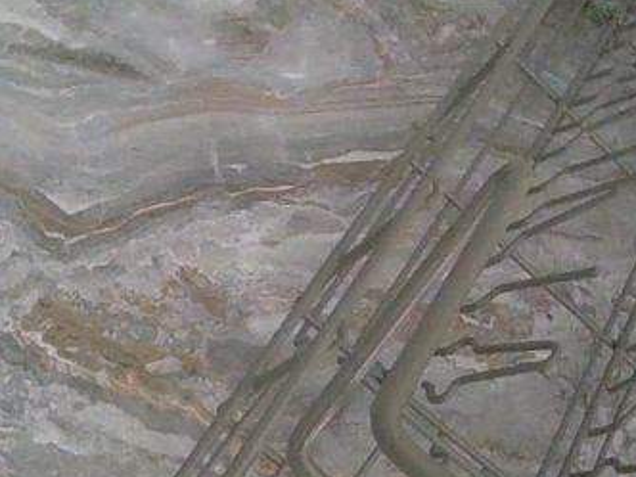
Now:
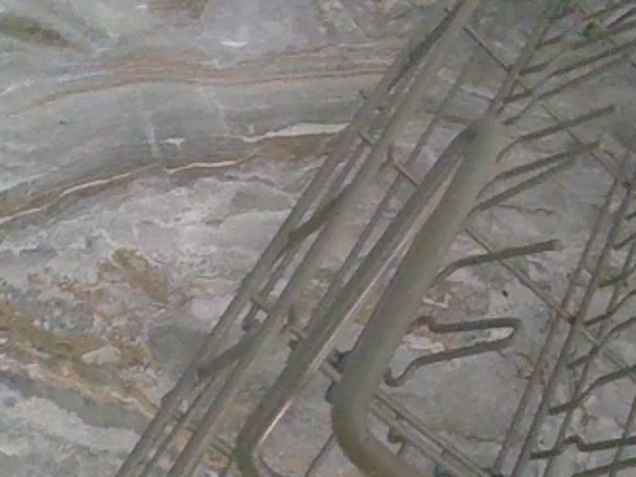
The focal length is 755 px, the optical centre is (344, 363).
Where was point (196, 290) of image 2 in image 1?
[253, 306]
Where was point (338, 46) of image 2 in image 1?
[392, 78]
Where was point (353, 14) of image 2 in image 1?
[408, 47]
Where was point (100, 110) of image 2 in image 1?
[169, 137]
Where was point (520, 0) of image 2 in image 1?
[571, 34]
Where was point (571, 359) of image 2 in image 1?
[613, 382]
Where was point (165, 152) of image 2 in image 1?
[228, 177]
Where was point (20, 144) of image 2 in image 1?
[95, 169]
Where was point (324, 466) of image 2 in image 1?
out of view
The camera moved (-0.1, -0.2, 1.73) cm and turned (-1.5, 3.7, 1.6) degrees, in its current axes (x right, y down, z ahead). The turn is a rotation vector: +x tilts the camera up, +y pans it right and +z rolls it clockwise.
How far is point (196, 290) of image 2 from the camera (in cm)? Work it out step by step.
In image 1: (253, 306)
Lens distortion: small
Without the rotation = (253, 306) rotated by (1.5, -3.7, -1.6) degrees = (201, 289)
Parallax in x = 201 − 196 = 5 px, too small to triangulate
Depth by eye ≈ 35.4 cm
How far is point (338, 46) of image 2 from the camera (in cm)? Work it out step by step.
In image 1: (392, 78)
Lens distortion: small
Without the rotation = (392, 78) rotated by (1.5, -3.7, -1.6) degrees = (335, 55)
Parallax in y = 55 − 46 = 9 px, too small to triangulate
Depth by eye ≈ 42.7 cm
